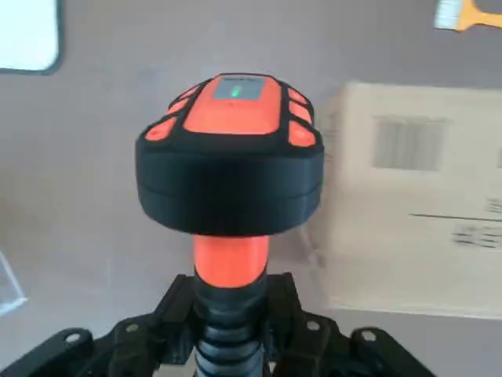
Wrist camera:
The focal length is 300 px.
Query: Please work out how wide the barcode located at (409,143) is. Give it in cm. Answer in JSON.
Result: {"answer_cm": 5.4}
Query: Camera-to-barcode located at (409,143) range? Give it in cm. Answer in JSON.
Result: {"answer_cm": 24.4}
